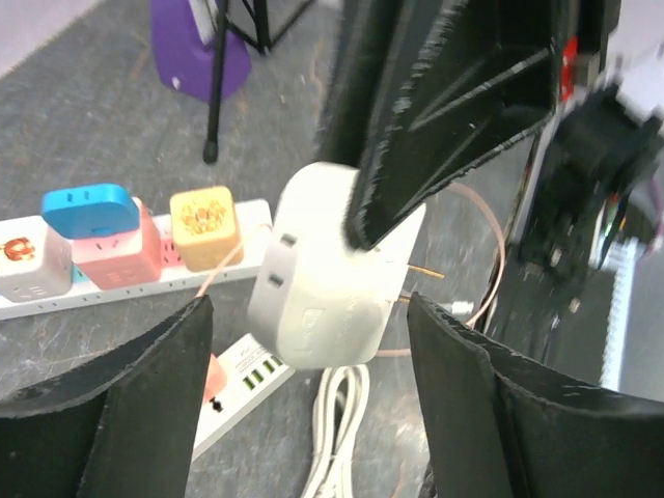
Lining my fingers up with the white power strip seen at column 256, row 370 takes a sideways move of 5.0 cm to the left.
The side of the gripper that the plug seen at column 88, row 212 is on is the left.
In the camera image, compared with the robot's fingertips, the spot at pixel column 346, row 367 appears lower.
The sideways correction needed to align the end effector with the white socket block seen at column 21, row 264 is 24.7 cm to the left.
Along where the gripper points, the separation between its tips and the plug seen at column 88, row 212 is 16.5 cm.
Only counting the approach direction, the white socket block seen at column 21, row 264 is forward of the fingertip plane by 15.1 cm.
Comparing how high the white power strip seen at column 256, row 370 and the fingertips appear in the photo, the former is lower.
